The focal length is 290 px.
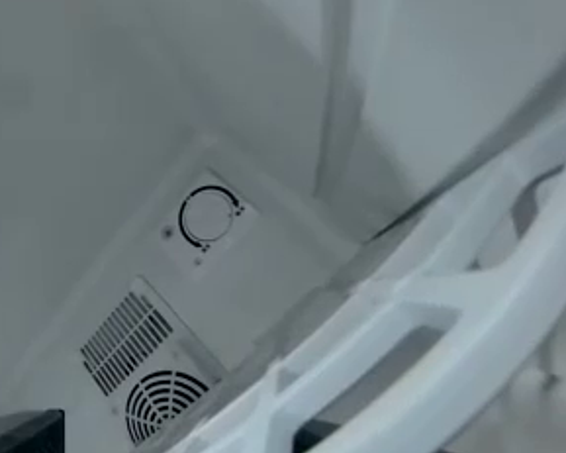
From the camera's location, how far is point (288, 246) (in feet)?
0.642

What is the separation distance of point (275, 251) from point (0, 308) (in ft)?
0.641

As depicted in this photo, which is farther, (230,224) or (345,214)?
(230,224)

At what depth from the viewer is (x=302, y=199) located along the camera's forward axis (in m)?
0.192

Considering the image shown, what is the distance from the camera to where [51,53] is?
0.088 m

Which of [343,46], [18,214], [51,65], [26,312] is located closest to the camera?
[343,46]

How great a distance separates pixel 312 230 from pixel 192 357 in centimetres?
11.6

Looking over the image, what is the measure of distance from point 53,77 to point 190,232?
0.131 metres

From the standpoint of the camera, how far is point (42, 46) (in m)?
0.083

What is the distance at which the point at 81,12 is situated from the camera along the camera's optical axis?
0.288 ft

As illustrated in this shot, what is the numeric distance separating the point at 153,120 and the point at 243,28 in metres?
0.099

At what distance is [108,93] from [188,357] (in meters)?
0.170

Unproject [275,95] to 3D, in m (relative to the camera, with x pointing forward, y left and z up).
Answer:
(0.112, 0.001, 0.049)

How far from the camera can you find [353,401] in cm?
17.0

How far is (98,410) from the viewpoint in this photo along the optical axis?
0.578 feet

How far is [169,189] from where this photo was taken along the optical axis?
0.676 ft

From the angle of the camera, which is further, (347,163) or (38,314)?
(38,314)

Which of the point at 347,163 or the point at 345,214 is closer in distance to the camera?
the point at 347,163

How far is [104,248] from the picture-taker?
7.67 inches

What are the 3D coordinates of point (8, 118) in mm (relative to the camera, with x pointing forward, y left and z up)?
(86, 107, 52)

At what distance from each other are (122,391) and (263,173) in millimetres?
193

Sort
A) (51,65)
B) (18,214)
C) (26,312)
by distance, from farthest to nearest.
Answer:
(26,312), (18,214), (51,65)

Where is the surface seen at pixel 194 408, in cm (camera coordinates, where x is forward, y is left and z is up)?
(15.8, 4.8, -11.3)
